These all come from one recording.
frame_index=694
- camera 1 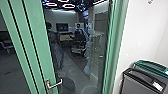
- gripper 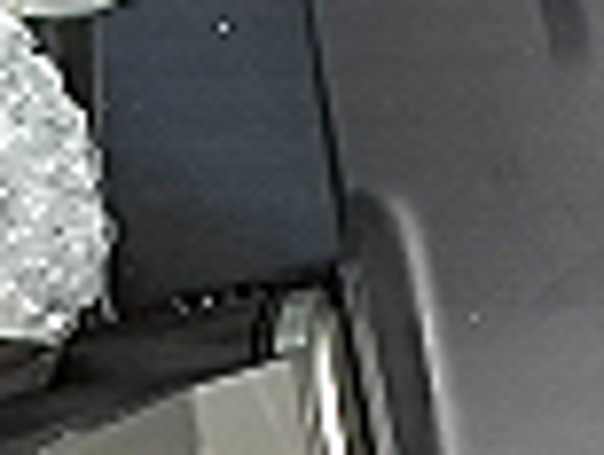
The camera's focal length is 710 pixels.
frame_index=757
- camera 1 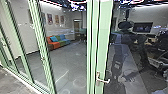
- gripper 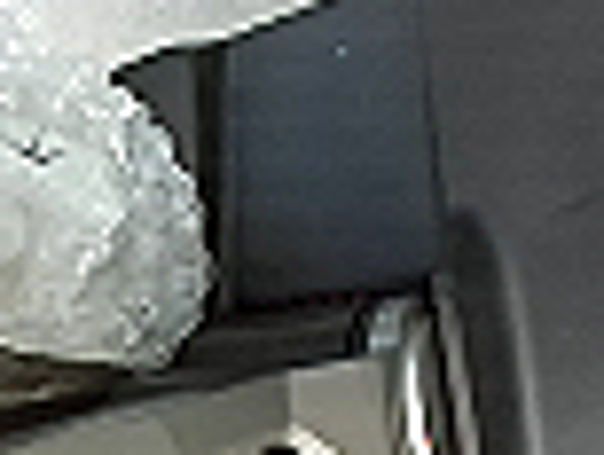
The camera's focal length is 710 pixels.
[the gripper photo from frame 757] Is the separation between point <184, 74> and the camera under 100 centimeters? yes
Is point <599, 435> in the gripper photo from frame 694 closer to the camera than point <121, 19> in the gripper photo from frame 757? yes
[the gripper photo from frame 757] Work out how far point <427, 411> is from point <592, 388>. 10.0 centimeters
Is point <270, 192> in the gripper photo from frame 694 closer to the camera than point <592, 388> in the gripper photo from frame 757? no
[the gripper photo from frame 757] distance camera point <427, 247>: 46.7 centimeters
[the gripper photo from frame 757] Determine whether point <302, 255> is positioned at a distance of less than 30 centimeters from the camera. no
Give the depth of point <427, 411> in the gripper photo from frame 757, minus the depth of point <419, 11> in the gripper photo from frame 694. -5.9 centimeters
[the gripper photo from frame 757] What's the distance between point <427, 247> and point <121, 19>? 63.9 centimeters
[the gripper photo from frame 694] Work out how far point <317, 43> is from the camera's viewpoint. 45.2 centimeters
